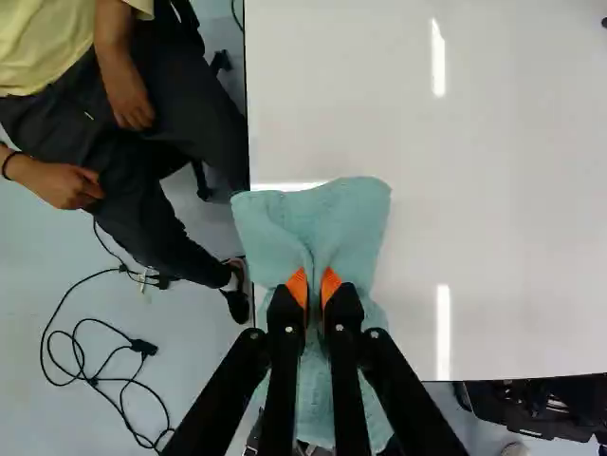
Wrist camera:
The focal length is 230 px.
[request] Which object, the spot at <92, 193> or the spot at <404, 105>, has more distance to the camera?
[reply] The spot at <92, 193>.
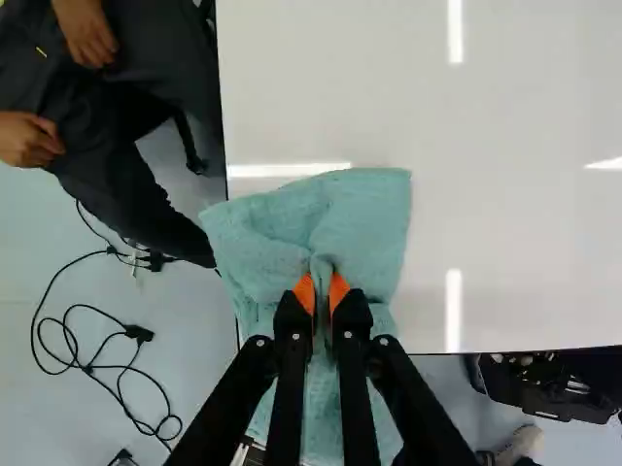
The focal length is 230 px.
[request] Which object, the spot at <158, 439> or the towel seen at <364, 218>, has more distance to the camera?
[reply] The spot at <158, 439>.
